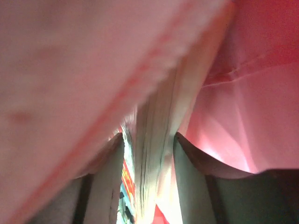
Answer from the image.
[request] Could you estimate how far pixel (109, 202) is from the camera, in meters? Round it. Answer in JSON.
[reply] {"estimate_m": 0.09}
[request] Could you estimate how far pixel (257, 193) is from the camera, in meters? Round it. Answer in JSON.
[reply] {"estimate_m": 0.04}
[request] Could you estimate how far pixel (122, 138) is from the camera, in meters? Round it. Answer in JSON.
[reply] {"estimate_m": 0.14}
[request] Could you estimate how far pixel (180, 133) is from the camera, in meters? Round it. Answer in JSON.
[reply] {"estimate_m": 0.15}
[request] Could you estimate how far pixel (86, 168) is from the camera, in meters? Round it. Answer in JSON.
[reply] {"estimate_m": 0.08}
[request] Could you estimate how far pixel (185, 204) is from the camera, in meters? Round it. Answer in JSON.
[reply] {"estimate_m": 0.10}
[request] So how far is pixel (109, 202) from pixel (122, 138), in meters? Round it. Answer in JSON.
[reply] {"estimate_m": 0.05}
